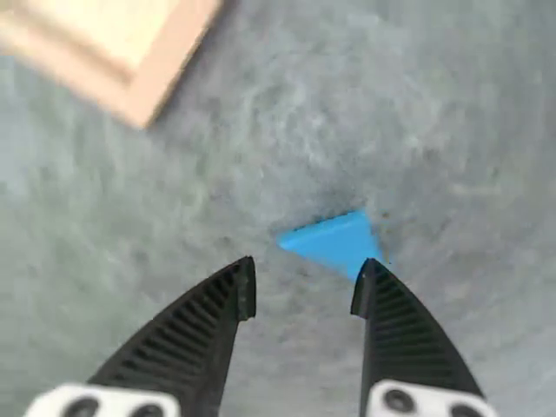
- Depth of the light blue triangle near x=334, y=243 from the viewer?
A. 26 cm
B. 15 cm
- B
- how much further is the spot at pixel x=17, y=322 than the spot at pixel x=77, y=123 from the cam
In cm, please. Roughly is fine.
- 3 cm.
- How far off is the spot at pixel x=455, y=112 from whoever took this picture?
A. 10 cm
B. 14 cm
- B
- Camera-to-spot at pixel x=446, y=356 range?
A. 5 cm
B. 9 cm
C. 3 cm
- B
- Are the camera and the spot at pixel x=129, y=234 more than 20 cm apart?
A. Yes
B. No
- B
